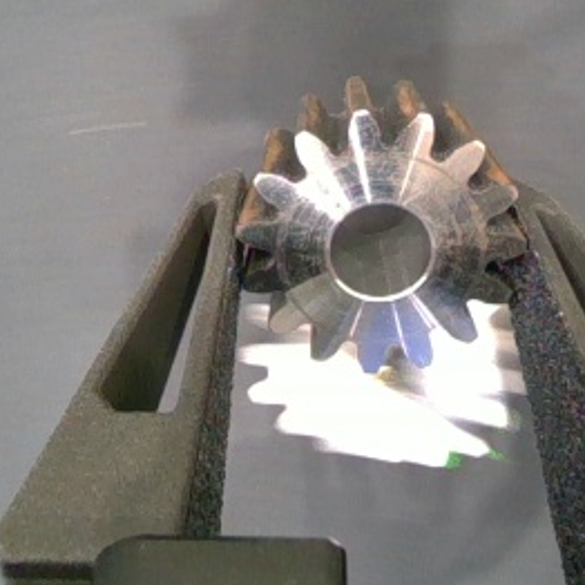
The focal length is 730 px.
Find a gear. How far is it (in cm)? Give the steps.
Pixel: (382, 240)
Edges: (312, 328), (435, 144)
Apparent size = sqrt((435 - 312)^2 + (328 - 144)^2) = 221 px
Real size ≈ 3.3 cm
Depth = focal length * real size / apparent size = 730 * 3.3 / 221 = 10.9 cm
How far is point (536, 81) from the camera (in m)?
0.168
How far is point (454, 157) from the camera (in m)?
0.106
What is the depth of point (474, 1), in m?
0.163
